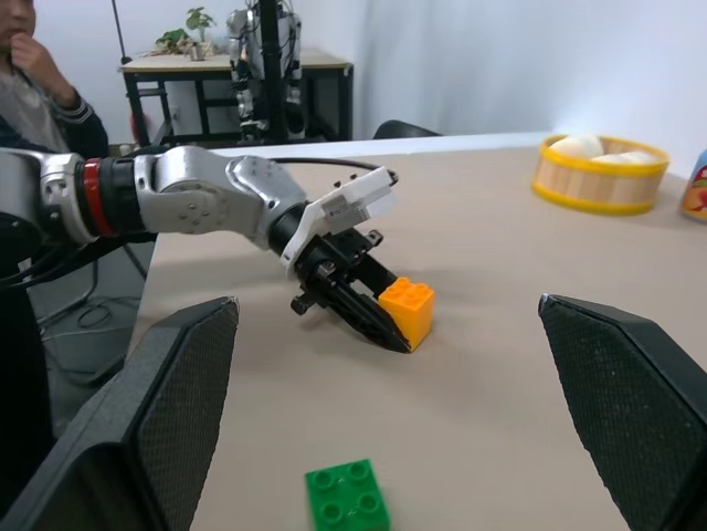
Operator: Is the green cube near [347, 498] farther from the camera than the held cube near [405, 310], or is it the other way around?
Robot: The held cube
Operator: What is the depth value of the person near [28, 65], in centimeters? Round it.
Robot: 104 cm
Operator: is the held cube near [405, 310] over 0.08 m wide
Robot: Nope
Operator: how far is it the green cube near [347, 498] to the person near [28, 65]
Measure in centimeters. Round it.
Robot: 128 cm
